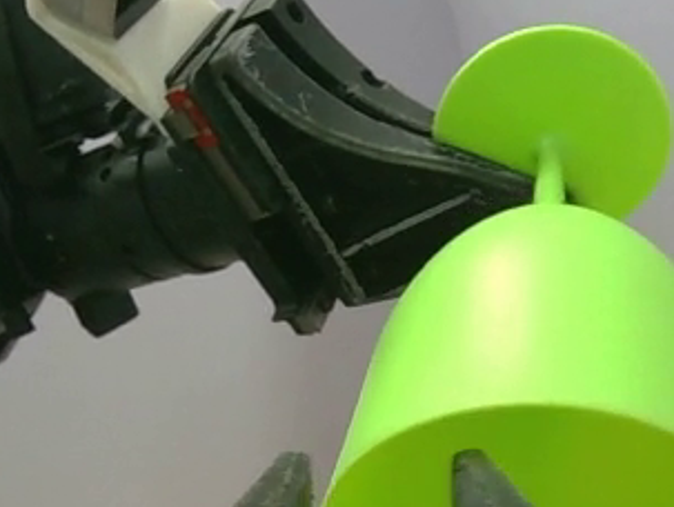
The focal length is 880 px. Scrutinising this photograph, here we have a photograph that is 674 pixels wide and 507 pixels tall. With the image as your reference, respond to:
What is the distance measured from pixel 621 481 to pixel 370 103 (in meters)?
0.177

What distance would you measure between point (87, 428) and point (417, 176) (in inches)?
24.43

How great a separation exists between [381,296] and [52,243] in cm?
13.0

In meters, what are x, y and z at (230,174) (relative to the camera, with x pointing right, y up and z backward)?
(-0.033, 0.024, -0.284)

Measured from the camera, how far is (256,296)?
2.942ft

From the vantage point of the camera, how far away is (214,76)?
0.893 ft

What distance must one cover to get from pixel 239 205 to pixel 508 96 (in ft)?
0.301

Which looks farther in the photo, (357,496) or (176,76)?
(176,76)

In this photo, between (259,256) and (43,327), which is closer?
(259,256)

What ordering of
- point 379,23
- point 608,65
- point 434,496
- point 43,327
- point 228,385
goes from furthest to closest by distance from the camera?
point 379,23 > point 228,385 > point 43,327 > point 608,65 > point 434,496

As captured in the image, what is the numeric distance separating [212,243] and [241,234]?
27mm

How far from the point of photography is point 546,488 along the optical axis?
0.151m

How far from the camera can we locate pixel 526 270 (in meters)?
0.180

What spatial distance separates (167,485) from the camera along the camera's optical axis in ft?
2.789

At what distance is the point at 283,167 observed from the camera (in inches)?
11.25

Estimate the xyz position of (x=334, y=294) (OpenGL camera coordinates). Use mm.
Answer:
(-1, -15, -315)

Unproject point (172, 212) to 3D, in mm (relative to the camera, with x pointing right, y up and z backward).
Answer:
(-58, 14, -316)

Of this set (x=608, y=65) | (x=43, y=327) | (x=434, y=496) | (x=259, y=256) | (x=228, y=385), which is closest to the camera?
(x=434, y=496)

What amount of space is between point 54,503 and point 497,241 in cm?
71.5

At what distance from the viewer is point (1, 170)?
347 mm

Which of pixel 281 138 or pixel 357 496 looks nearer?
pixel 357 496

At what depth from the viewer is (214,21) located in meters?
0.305

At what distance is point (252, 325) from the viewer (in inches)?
35.25
